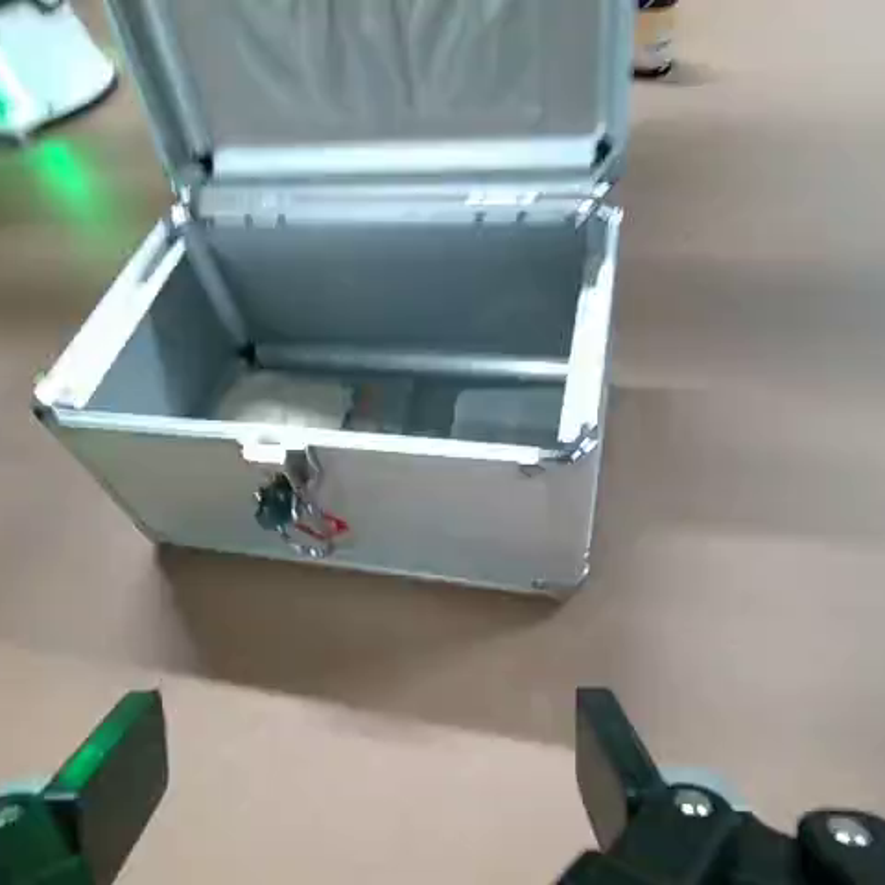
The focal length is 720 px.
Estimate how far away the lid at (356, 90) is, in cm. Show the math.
Actual size: about 25.0 cm
Edges: (141, 90), (627, 90)
Size in pixels = 627 - 141 = 486 px
Depth = focal length * actual size / size in pixels = 720 * 25.0 / 486 = 37.0 cm
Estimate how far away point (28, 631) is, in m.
0.40
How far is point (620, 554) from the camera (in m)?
0.36
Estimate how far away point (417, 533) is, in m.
0.32
